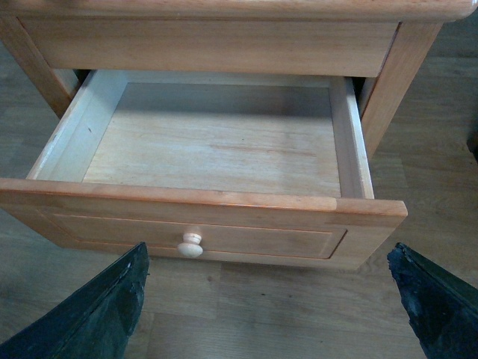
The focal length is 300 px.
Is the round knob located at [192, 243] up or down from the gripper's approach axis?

down

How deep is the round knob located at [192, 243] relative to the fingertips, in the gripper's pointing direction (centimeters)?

14.5 cm

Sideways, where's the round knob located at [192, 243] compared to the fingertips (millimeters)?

left by 54 mm

